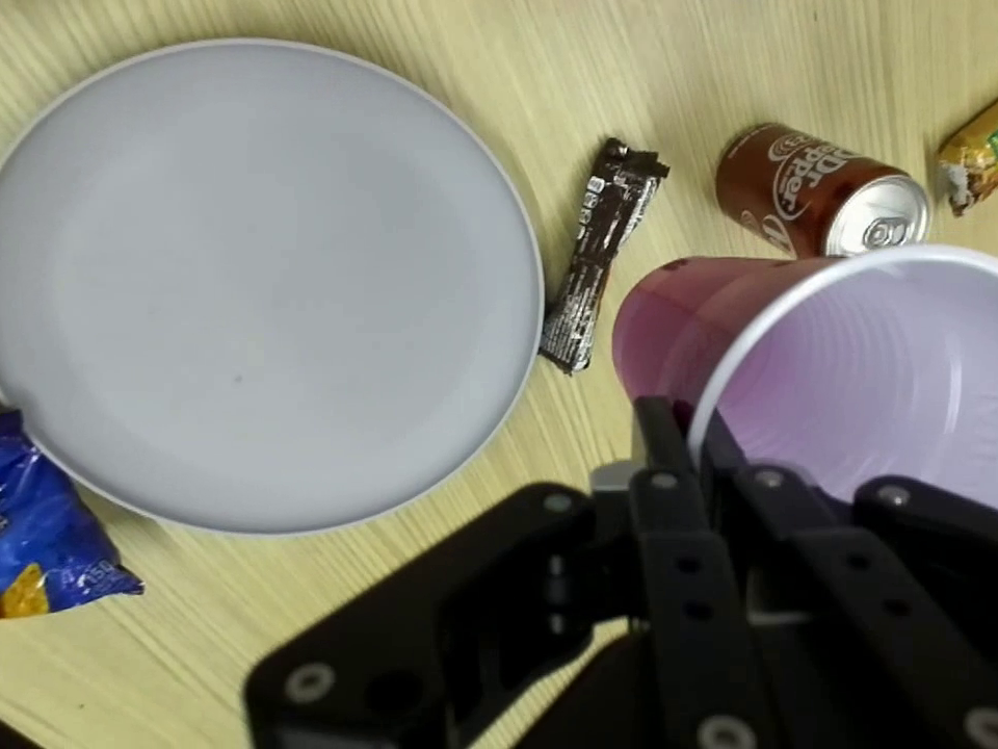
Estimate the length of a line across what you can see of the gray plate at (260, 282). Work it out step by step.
Real size ~ 25.6 cm
Opposite edges: (256, 40), (256, 532)
Size in pixels = 532 - 40 = 492 px
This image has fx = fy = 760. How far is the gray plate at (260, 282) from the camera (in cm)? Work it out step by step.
Distance from the camera = focal length * real size / size in pixels = 760 * 25.6 / 492 = 39.5 cm
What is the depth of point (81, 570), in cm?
38.3
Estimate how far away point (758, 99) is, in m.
0.404
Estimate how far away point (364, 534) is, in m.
0.480
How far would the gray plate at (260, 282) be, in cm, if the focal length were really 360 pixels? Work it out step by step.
Distance from the camera = focal length * real size / size in pixels = 360 * 25.6 / 492 = 18.7 cm
